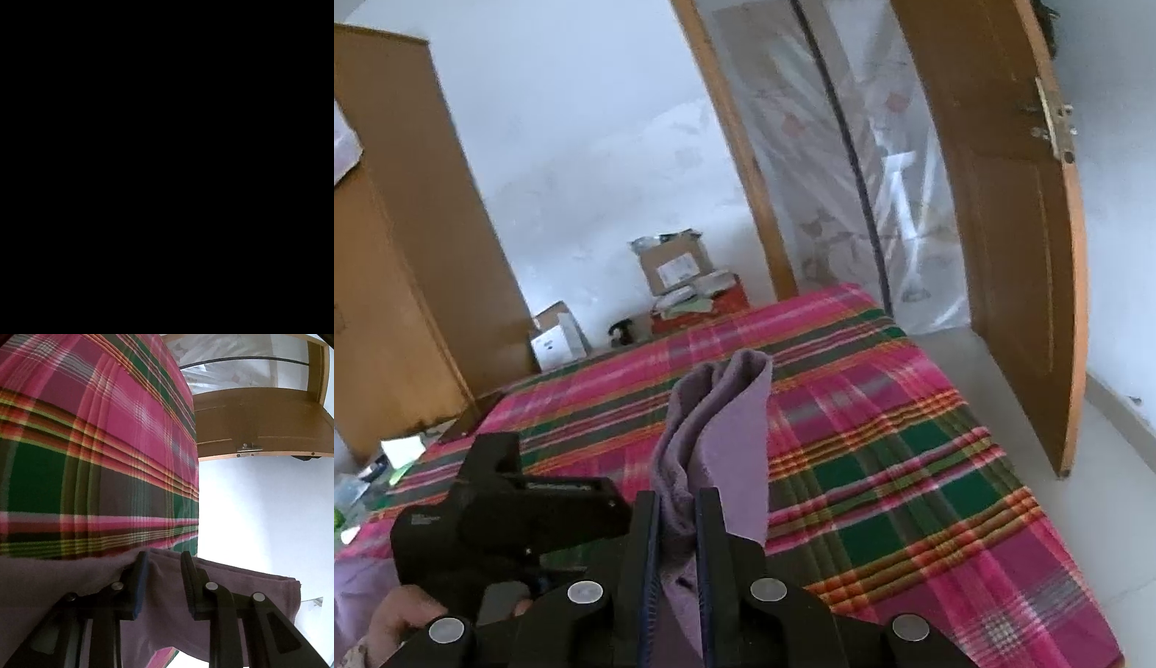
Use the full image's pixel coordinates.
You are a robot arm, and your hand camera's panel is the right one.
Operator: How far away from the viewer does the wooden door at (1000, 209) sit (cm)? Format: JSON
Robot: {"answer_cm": 122.0}
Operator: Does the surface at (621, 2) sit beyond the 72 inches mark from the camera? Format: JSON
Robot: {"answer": false}
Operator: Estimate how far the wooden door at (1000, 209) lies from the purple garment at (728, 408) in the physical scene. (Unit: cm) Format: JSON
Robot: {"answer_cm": 141.1}
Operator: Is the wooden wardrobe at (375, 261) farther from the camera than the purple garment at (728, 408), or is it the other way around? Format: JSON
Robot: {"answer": "wooden wardrobe"}
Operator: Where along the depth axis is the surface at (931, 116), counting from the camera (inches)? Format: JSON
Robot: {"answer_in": 64.6}
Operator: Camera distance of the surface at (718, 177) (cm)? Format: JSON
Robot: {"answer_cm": 151.8}
